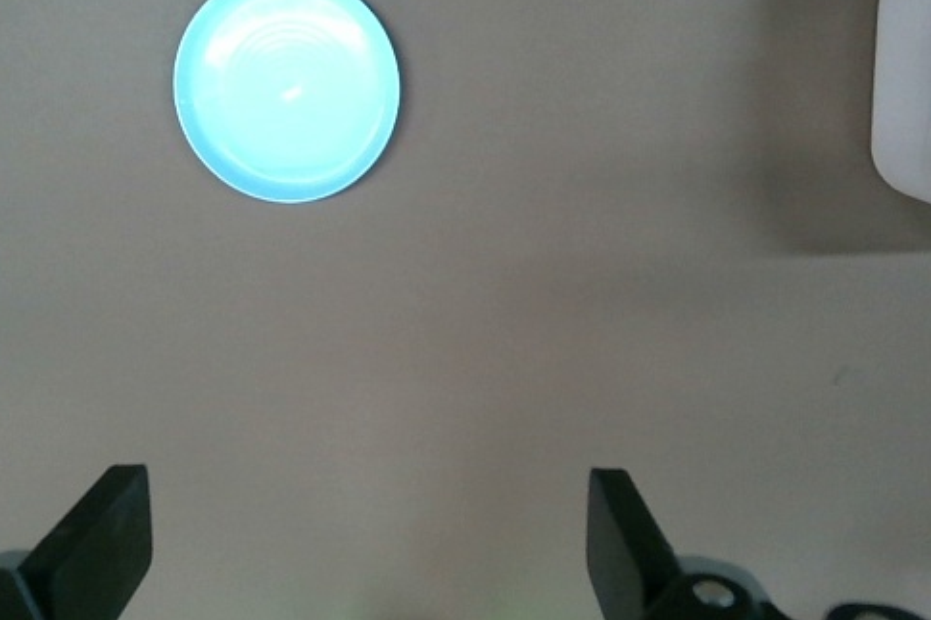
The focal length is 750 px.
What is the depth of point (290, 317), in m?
0.65
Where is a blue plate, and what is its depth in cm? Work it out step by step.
Position in the image: (286, 81)
Edge pixels: (175, 87), (398, 87)
Size in the image = 398 - 175 = 223 px
Real size ~ 18.2 cm
Depth = focal length * real size / size in the image = 750 * 18.2 / 223 = 61.2 cm
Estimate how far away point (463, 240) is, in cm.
63.2
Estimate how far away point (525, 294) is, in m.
0.64
